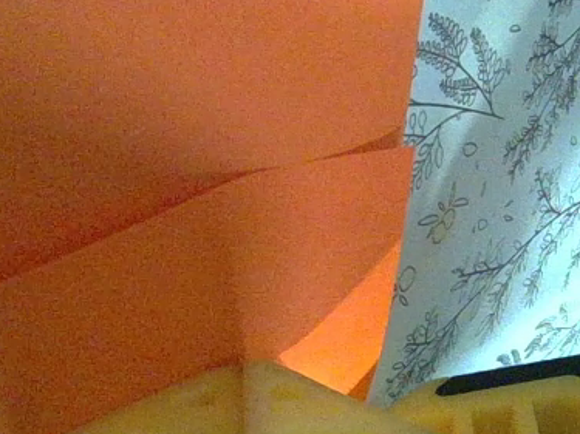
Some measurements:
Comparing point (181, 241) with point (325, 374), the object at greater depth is point (325, 374).
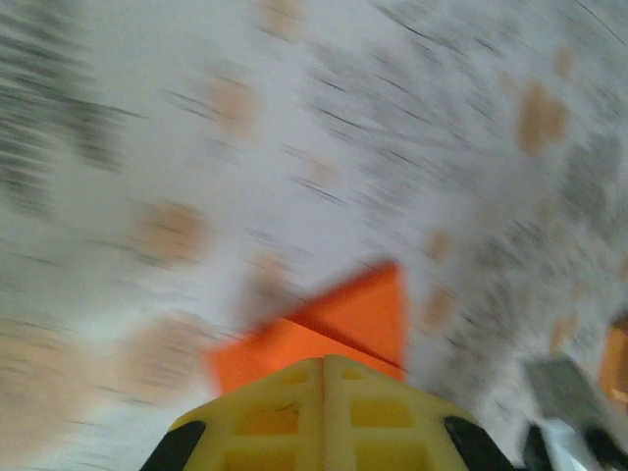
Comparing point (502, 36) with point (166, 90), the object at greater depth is point (502, 36).
